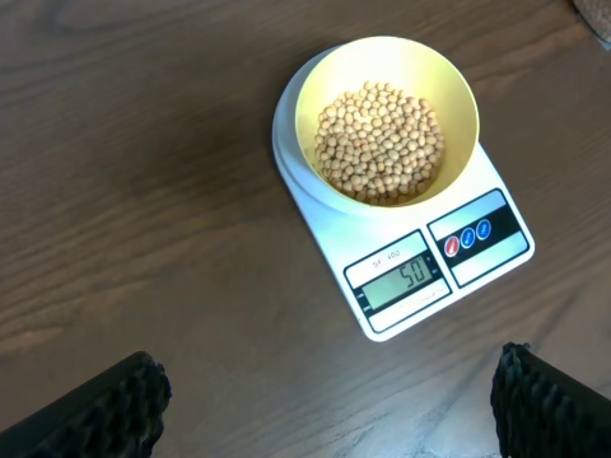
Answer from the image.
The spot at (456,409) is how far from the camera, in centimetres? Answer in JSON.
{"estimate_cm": 30.5}

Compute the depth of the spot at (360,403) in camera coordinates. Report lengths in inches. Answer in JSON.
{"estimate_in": 12.1}

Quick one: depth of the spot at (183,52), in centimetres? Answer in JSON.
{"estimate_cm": 37.0}

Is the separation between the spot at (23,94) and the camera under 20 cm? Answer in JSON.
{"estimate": false}

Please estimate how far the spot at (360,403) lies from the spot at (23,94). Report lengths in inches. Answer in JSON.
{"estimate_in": 14.9}

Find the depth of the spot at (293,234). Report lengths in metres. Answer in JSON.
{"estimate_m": 0.335}

